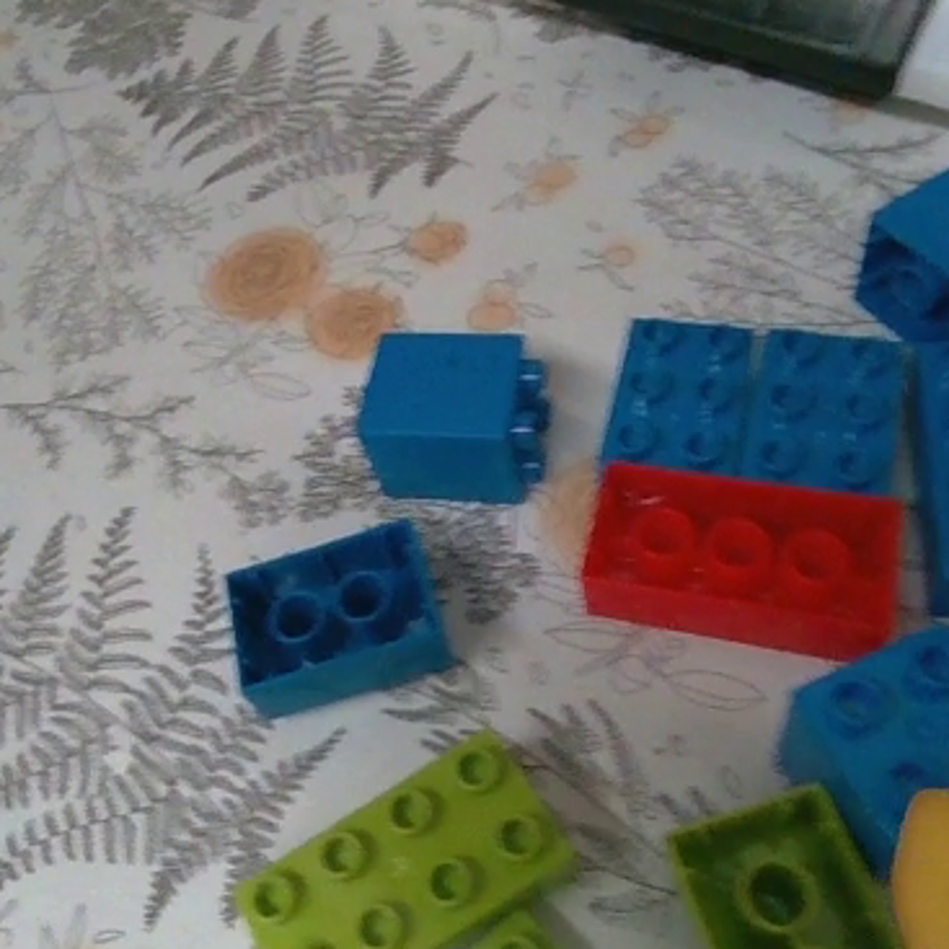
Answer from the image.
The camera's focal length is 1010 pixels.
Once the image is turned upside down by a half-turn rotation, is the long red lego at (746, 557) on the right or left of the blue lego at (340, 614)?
Left
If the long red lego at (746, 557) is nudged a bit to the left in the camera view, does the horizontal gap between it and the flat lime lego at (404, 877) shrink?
Yes
